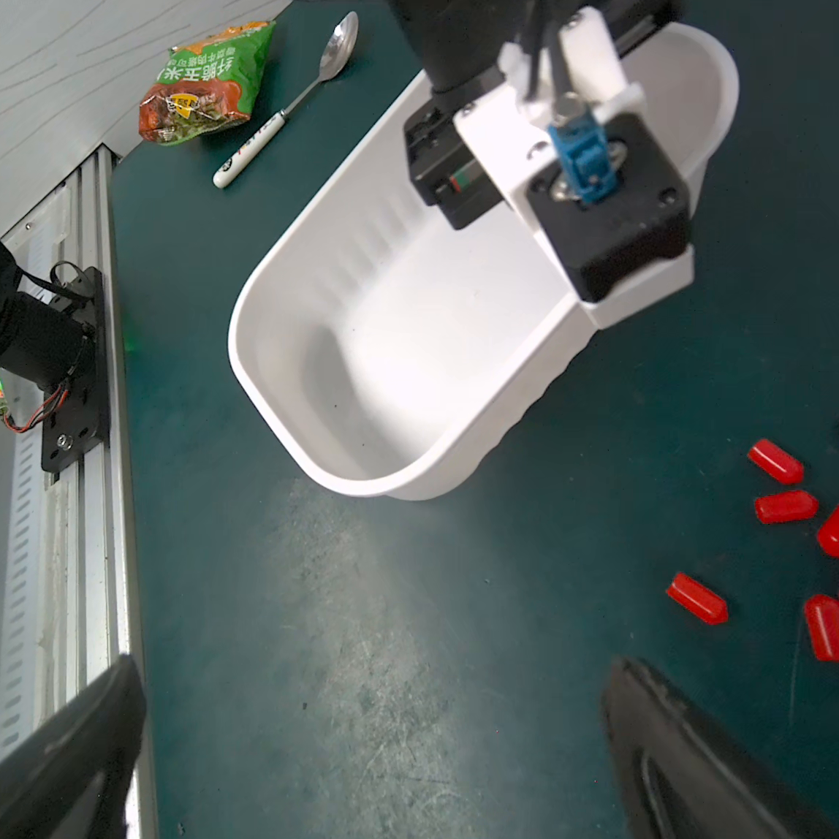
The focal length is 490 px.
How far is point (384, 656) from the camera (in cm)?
24.7
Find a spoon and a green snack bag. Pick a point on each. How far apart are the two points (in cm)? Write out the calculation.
Spoon: pixel (345, 36), depth ≈ 45.0 cm
Green snack bag: pixel (203, 93), depth ≈ 47.5 cm
Offset across the image ≈ 14.2 cm
Depth offset = 47.5 - 45.0 = 2.5 cm
Total distance = sqrt(offset across the image^2 + depth offset^2) = sqrt(14.2^2 + 2.5^2) = 14.4 cm
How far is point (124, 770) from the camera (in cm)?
8.7
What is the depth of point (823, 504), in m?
0.19
